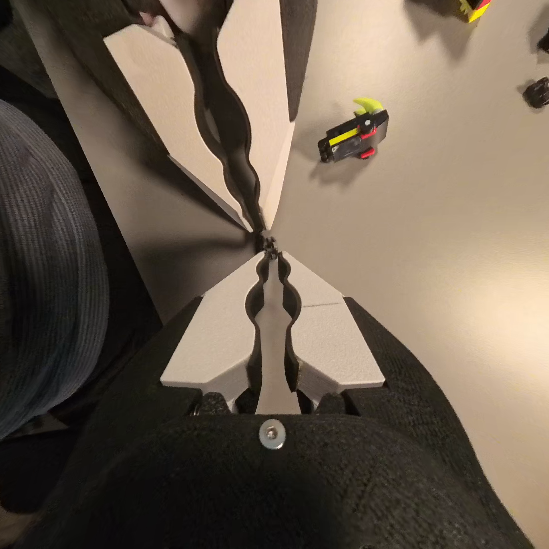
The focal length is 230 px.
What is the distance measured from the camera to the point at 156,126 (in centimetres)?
10.3

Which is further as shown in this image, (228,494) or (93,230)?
(93,230)

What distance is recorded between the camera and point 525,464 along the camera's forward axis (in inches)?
5.91

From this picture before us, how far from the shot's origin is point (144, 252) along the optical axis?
0.169 metres

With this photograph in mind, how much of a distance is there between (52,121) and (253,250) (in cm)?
26.4

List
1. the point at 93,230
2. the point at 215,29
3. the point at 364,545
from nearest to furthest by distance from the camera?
the point at 364,545 → the point at 215,29 → the point at 93,230

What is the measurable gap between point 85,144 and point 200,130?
122 mm

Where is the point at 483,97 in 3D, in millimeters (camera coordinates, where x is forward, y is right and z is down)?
(135, 123, -104)

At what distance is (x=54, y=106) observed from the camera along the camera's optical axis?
26.1 cm

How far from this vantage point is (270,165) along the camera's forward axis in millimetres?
116

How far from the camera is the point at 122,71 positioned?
0.294ft

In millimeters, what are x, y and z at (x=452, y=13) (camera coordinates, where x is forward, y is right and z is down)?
(133, 103, -151)

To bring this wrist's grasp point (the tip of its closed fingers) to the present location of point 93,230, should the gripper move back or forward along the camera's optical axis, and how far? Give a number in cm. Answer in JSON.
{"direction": "forward", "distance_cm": 6.7}

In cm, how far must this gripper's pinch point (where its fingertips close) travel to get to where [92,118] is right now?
16.3

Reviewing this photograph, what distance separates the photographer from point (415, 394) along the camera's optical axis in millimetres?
61

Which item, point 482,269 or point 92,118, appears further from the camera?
point 92,118

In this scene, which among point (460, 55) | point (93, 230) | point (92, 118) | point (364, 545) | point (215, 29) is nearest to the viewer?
point (364, 545)

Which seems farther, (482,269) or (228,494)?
(482,269)

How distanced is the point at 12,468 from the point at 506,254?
545 millimetres

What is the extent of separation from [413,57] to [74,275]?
29.8 cm

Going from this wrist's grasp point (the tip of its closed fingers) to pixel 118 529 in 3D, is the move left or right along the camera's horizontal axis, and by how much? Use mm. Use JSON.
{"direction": "left", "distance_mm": 26}

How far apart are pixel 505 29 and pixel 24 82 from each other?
0.471m

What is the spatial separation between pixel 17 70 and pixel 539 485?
160.8 centimetres

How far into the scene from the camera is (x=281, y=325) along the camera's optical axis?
0.533 feet

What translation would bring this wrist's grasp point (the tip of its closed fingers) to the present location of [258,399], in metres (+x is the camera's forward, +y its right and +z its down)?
(0.015, -0.011, 0.105)

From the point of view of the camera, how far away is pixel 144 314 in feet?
0.868

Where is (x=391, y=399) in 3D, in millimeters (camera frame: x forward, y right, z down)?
(60, 30, 33)
